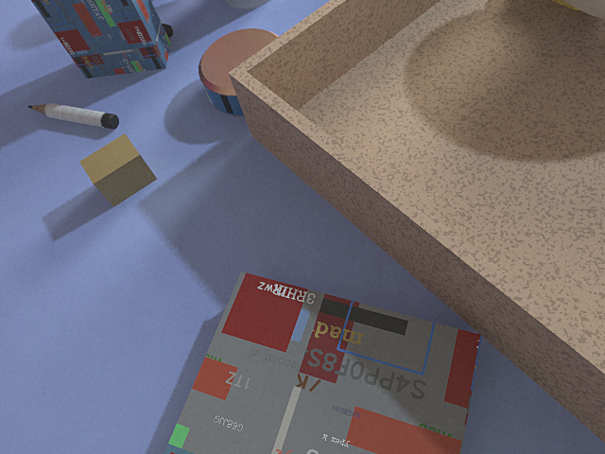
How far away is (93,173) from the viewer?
40.2cm

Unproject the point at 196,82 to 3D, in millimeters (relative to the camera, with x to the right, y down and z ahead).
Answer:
(-106, -143, 488)

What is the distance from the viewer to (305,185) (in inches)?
15.97

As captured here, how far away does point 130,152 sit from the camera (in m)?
0.41

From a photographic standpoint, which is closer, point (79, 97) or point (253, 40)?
point (253, 40)

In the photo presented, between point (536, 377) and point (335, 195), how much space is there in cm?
18.0

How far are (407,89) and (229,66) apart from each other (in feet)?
0.53

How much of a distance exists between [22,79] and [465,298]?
0.51m

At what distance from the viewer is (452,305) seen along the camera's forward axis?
0.33 m

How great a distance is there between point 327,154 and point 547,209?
0.556ft

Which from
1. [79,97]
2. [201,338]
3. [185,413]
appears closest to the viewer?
[185,413]

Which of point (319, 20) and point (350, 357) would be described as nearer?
point (350, 357)

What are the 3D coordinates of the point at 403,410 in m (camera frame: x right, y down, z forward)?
(0.058, 0.106, 0.285)

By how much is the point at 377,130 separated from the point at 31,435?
34.7 centimetres

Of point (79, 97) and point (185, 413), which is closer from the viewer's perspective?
point (185, 413)

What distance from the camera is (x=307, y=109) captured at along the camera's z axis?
0.44 metres

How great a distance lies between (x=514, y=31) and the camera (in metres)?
0.45

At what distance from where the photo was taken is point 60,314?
1.252 ft

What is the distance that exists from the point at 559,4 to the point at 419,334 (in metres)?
0.36

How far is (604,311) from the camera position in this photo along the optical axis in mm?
317

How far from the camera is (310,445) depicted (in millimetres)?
283

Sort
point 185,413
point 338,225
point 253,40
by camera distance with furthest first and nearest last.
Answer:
point 253,40 → point 338,225 → point 185,413

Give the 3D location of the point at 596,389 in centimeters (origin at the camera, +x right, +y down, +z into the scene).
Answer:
(15.0, 8.3, 25.0)
